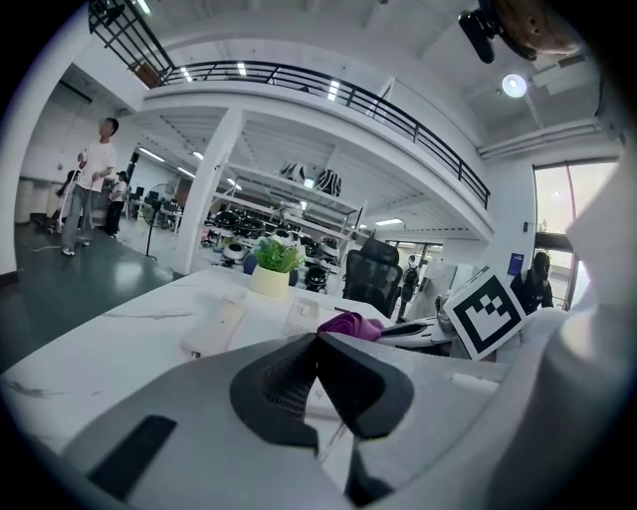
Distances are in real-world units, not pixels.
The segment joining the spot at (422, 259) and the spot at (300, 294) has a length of 4.97 metres.
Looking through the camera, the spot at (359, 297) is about 1.16 metres away.
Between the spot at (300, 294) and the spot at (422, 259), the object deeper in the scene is the spot at (422, 259).
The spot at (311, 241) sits 2.09 metres from the camera.
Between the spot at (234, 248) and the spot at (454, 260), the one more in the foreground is the spot at (234, 248).
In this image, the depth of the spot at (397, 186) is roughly 2.71 metres.
